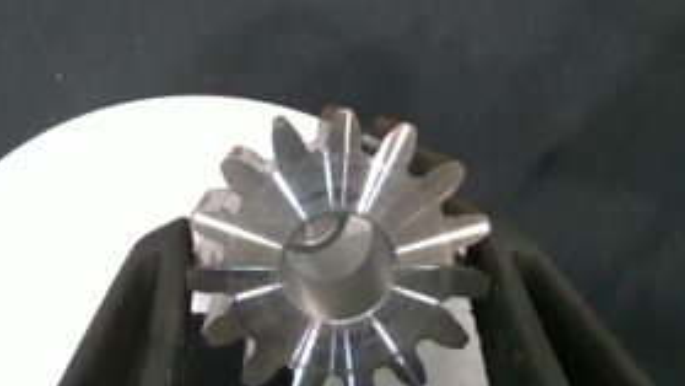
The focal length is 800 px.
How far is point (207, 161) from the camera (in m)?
0.159
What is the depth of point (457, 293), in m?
0.107
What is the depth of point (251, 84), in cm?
16.2
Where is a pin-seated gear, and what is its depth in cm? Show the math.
Location: (337, 281)
Opposite edges: (338, 111), (338, 379)
Size in pixels = 379 - 111 = 268 px
Physical size ≈ 3.6 cm
Depth = focal length · physical size / size in pixels = 800 · 3.6 / 268 = 10.7 cm
